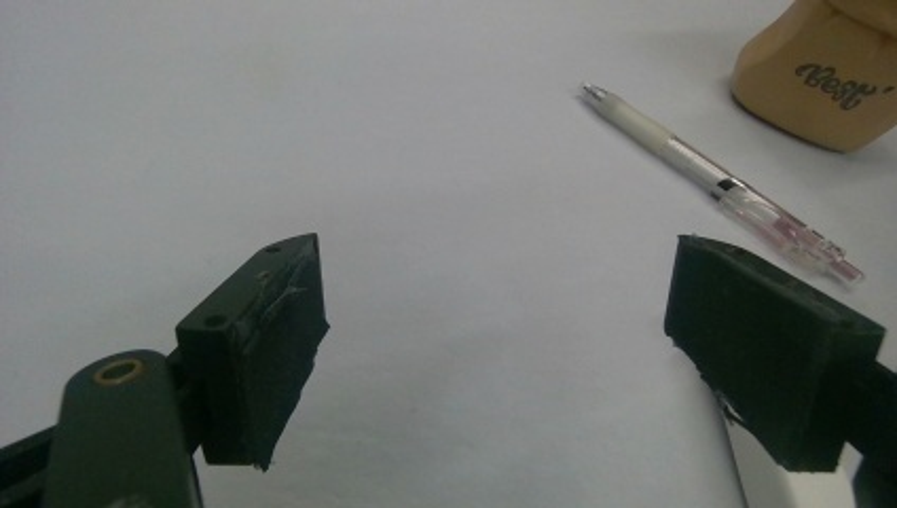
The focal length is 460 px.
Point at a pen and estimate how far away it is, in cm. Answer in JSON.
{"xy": [745, 206], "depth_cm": 20.4}
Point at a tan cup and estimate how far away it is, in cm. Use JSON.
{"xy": [813, 79], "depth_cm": 22.8}
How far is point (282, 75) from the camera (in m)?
0.22
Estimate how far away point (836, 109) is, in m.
0.23
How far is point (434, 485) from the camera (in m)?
0.12
